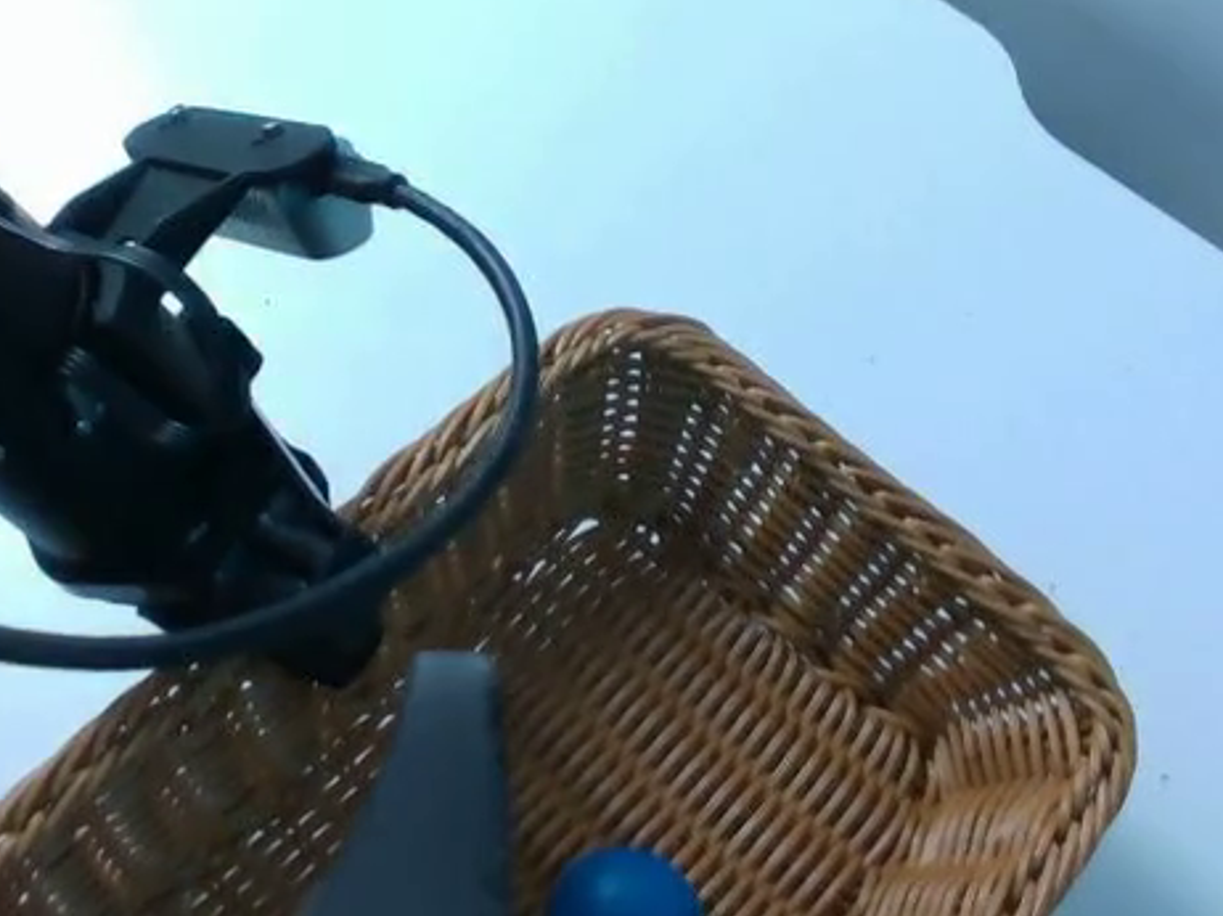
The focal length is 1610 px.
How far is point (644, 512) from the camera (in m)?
0.533
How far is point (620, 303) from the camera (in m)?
0.595
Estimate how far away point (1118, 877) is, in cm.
46.9
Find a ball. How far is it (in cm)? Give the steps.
Location: (620, 888)
Edge pixels: (557, 886), (689, 886)
Span in pixels = 689 - 557 = 132 px
Real span ≈ 3.6 cm
Depth = focal length · real span / span in pixels = 1610 · 3.6 / 132 = 43.9 cm
